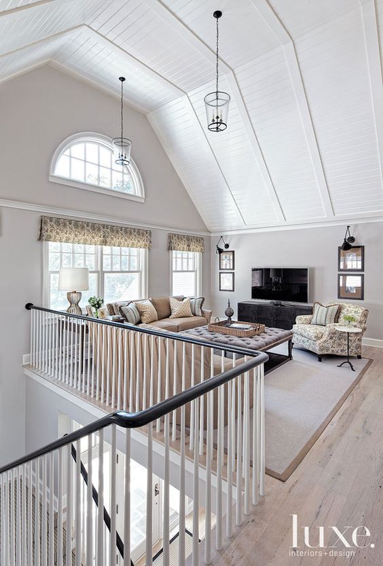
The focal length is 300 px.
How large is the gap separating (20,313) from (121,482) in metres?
2.95

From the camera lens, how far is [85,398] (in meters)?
3.49

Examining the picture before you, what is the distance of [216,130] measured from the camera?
366 centimetres

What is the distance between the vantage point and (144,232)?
21.5ft

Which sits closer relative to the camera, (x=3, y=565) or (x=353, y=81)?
(x=3, y=565)

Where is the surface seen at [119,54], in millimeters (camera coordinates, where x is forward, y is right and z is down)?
(4586, -1083, -3454)

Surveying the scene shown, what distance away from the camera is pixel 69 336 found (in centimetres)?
447

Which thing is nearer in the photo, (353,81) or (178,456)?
(178,456)

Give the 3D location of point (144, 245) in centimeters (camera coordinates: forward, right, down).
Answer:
(655, -102, -81)

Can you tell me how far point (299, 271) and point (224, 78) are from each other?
4142mm

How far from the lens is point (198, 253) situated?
8.30m

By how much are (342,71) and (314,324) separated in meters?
4.15

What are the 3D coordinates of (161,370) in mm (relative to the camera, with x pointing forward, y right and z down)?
(2926, -285, 848)

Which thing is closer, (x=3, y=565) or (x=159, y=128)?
(x=3, y=565)

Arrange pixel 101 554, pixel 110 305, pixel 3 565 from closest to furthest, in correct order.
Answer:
pixel 101 554 → pixel 3 565 → pixel 110 305

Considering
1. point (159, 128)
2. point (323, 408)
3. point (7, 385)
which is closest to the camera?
point (323, 408)

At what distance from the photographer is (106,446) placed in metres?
4.84

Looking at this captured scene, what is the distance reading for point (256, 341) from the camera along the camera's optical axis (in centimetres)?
446

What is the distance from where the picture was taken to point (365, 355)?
5438mm

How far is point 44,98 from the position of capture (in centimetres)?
487

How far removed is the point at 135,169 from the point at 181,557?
630 cm

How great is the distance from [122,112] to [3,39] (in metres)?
3.40

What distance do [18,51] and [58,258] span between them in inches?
111
